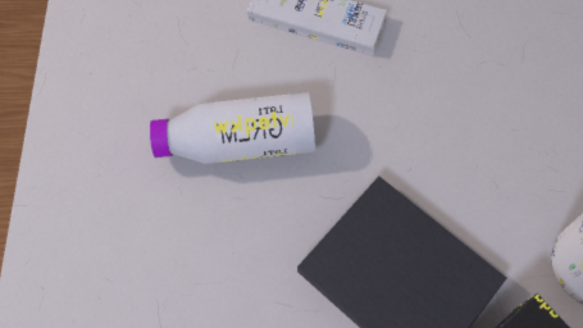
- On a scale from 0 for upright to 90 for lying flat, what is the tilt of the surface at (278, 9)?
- About 90°.
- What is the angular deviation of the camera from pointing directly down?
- About 22°.
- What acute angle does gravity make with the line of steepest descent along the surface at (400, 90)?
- About 90°.
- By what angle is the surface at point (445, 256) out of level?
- About 0°.
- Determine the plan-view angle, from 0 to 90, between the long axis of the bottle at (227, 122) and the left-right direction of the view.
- About 6°.
